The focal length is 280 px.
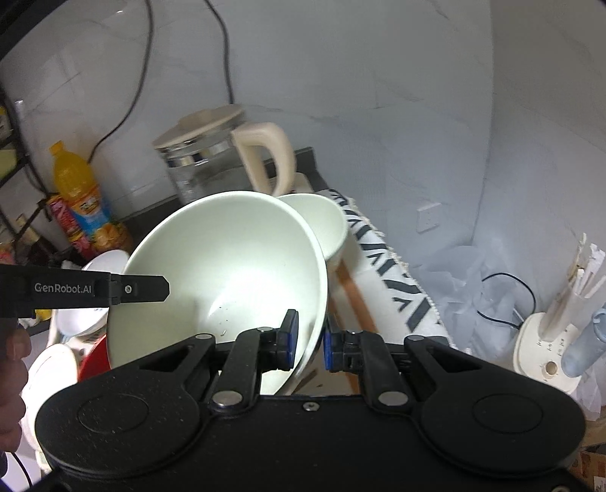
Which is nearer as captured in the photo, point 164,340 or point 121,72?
point 164,340

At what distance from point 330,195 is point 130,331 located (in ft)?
1.376

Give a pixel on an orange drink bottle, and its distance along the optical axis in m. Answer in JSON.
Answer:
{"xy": [81, 200], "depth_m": 0.406}

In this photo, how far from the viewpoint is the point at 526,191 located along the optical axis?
0.627 m

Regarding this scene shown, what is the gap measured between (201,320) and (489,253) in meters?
1.007

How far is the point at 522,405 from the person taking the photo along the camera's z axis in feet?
0.142

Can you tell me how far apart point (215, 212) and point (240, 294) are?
0.204ft

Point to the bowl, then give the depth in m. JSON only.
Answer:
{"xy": [227, 273], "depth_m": 0.202}

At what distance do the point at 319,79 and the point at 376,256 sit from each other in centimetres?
37.7

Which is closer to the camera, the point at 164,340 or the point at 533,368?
the point at 164,340

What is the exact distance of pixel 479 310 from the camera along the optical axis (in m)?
0.790

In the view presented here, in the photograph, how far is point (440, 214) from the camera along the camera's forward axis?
0.836 m

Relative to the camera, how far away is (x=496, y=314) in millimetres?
766

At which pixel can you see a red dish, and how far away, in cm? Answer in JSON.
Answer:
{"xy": [94, 359], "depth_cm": 24.7}

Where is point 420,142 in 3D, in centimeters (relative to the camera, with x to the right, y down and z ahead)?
(28.3, -27.8, 65.1)

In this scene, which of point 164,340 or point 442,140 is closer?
point 164,340

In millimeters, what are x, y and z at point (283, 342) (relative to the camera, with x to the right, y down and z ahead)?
(-10, 34, 100)

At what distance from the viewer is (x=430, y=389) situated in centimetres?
6.2

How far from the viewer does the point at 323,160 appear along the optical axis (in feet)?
2.025

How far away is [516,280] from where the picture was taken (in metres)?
0.759
